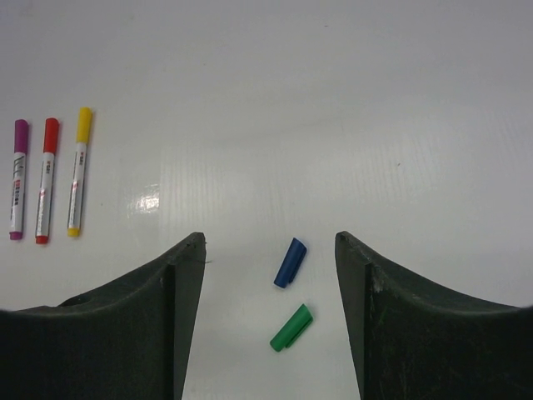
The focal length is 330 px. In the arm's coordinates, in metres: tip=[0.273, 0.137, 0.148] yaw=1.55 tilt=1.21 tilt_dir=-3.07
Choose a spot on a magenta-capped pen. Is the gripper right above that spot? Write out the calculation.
Magenta-capped pen: pixel (21, 125)
Spot straight below the gripper: (309, 269)
Gap right in the image ≈ -0.324 m
Gap up in the image ≈ 0.169 m
Image right, in the arm's axes = (cos(yaw), sin(yaw)) = (cos(1.55), sin(1.55)) = (0.021, 1.000)
Image up, in the arm's axes = (-sin(yaw), cos(yaw)) = (-1.000, 0.021)
Move = gap right * image right + gap up * image up = -0.324 * (0.021, 1.000) + 0.169 * (-1.000, 0.021) = (-0.176, -0.320) m
New position = tip + move = (0.273, 0.137) + (-0.176, -0.320) = (0.097, -0.183) m
Length of the move = sqrt((-0.176)^2 + (-0.320)^2) = 0.365 m
Lined up (within 0.02 m)? 0.365 >= 0.02, so no
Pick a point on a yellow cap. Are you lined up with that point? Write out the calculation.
Yellow cap: pixel (86, 114)
Spot straight below the gripper: (309, 269)
Gap right in the image ≈ -0.238 m
Gap up in the image ≈ 0.172 m
Image right, in the arm's axes = (cos(yaw), sin(yaw)) = (cos(1.55), sin(1.55)) = (0.021, 1.000)
Image up, in the arm's axes = (-sin(yaw), cos(yaw)) = (-1.000, 0.021)
Move = gap right * image right + gap up * image up = -0.238 * (0.021, 1.000) + 0.172 * (-1.000, 0.021) = (-0.177, -0.234) m
New position = tip + move = (0.273, 0.137) + (-0.177, -0.234) = (0.096, -0.097) m
Length of the move = sqrt((-0.177)^2 + (-0.234)^2) = 0.293 m
Lined up (within 0.02 m)? 0.293 >= 0.02, so no
